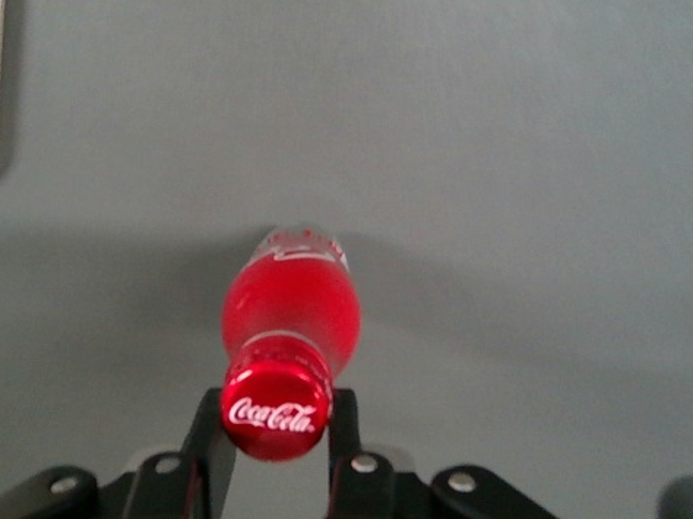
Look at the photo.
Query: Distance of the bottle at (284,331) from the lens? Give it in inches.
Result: ~6.0 in.
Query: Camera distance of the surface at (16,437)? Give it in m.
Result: ~0.374 m.
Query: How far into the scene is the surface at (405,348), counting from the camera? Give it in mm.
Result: ~369 mm.
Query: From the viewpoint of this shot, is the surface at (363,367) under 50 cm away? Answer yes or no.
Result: Yes.
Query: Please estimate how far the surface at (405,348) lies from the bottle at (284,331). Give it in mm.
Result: ~227 mm.
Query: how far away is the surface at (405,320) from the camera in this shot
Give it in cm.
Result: ~36.4 cm.
